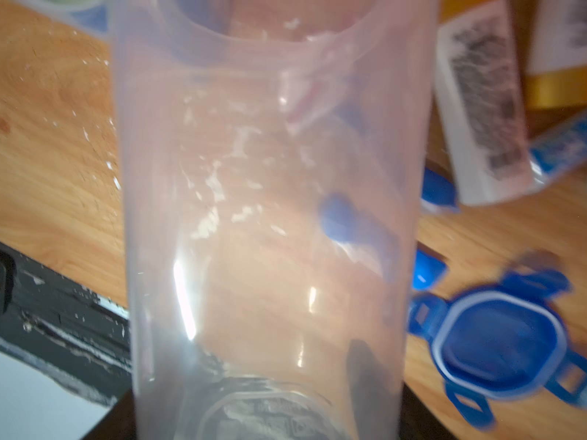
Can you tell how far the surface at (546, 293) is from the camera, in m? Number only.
0.197
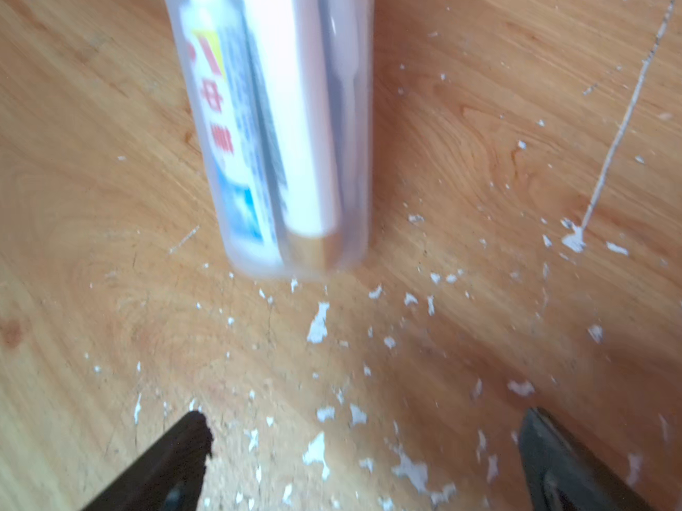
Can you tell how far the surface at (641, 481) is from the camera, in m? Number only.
0.148
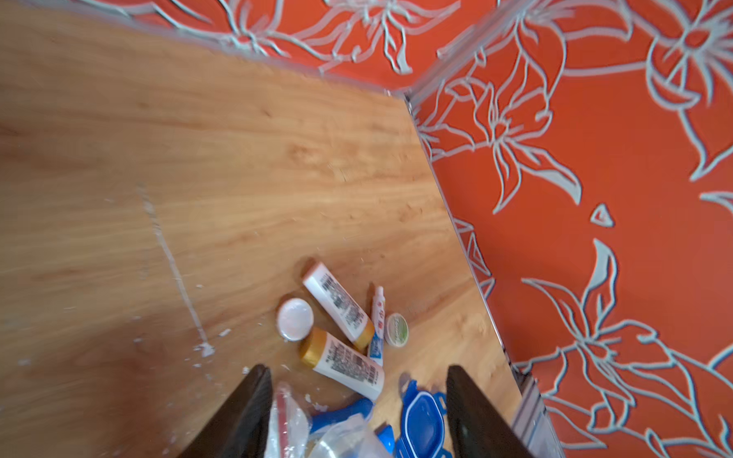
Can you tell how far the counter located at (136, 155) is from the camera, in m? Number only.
0.286
